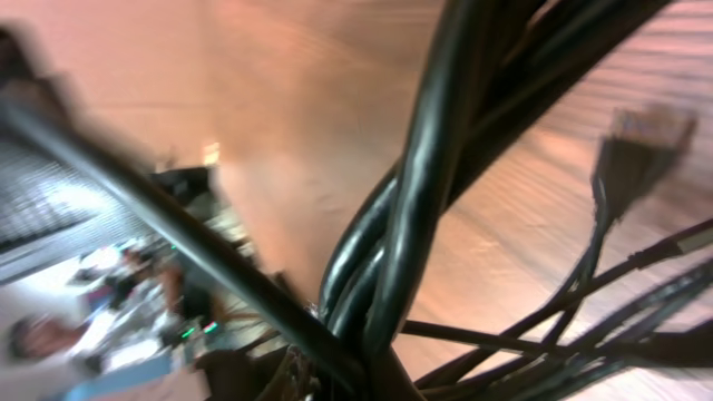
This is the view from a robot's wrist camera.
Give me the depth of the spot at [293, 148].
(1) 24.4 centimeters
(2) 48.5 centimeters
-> (2) 48.5 centimeters
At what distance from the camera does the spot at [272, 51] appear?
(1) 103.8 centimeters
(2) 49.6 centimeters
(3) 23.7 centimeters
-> (2) 49.6 centimeters
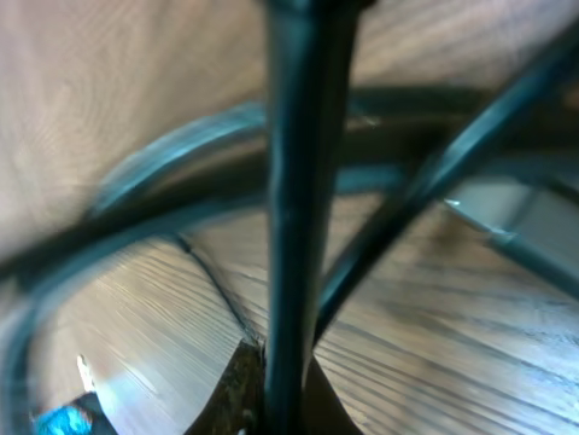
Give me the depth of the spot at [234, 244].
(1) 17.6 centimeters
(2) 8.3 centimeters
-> (1) 17.6 centimeters
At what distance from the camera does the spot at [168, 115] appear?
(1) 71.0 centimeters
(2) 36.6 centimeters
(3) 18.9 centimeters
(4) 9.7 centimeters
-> (3) 18.9 centimeters
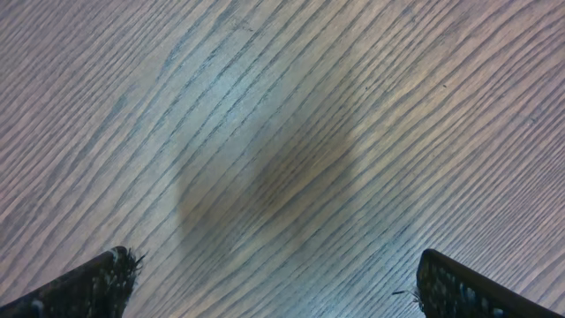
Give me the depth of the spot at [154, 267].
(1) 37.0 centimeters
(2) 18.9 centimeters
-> (2) 18.9 centimeters
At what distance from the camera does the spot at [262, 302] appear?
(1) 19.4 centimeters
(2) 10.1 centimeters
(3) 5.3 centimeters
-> (1) 19.4 centimeters
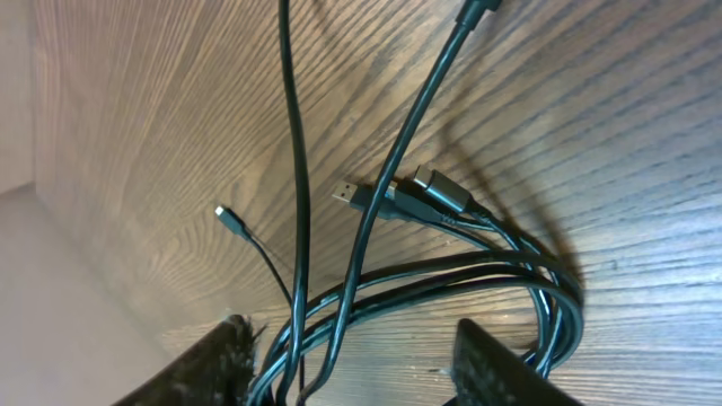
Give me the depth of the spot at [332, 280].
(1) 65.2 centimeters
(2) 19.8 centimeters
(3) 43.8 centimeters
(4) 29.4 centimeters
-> (4) 29.4 centimeters
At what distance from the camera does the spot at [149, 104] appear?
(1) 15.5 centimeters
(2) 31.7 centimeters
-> (2) 31.7 centimeters
